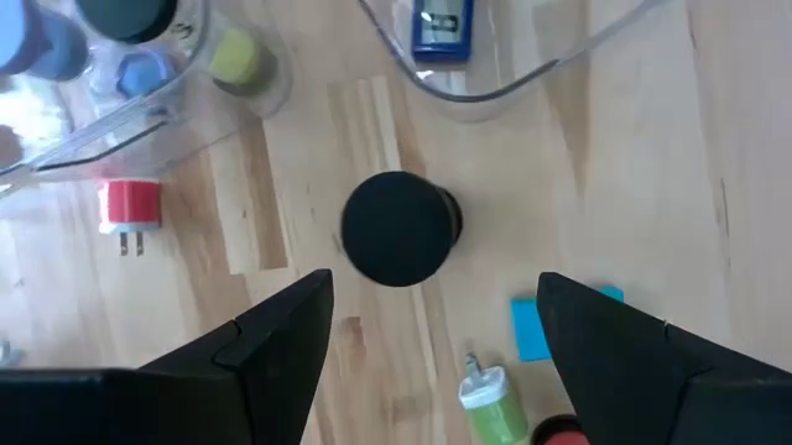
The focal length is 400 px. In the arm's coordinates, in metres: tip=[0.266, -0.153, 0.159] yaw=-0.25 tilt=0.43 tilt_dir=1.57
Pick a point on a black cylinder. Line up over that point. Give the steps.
Black cylinder: pixel (396, 229)
Spot straight below the gripper: (441, 270)
Offset right in the picture ≈ -0.016 m
Offset up in the picture ≈ 0.021 m
Picture right, in the arm's axes = (cos(yaw), sin(yaw)) = (cos(-0.25), sin(-0.25)) = (0.969, -0.247)
Picture up, in the arm's axes = (-sin(yaw), cos(yaw)) = (0.247, 0.969)
Move = offset right · picture right + offset up · picture up = -0.016 · (0.969, -0.247) + 0.021 · (0.247, 0.969) = (-0.010, 0.024) m
Goal = tip + move = (0.266, -0.153) + (-0.010, 0.024) = (0.256, -0.129) m
Length of the move = √((-0.010)² + 0.024²) = 0.026 m
Lined up to begin with (within 0.02 m)? 0.026 ≥ 0.02, so no
